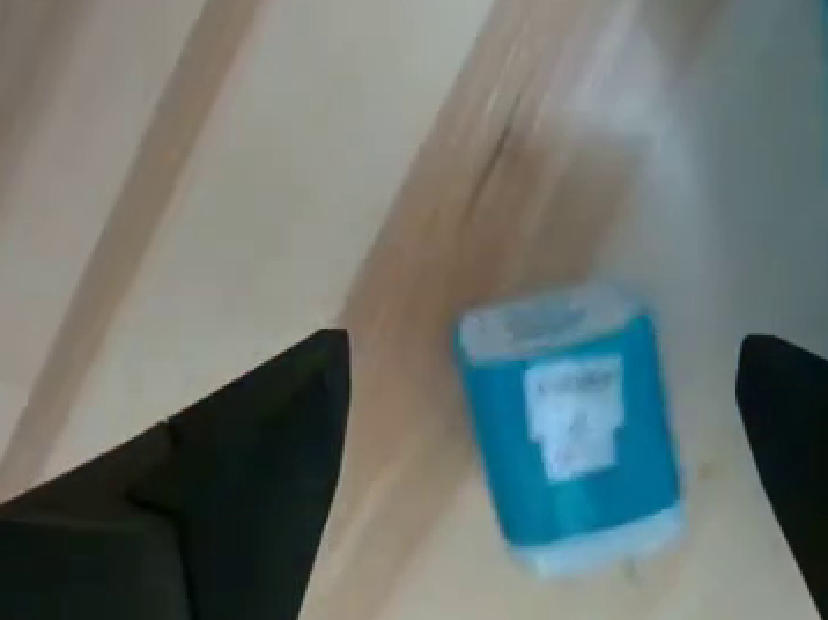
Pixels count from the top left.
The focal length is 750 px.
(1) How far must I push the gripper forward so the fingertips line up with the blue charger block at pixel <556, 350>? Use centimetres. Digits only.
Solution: 0.8
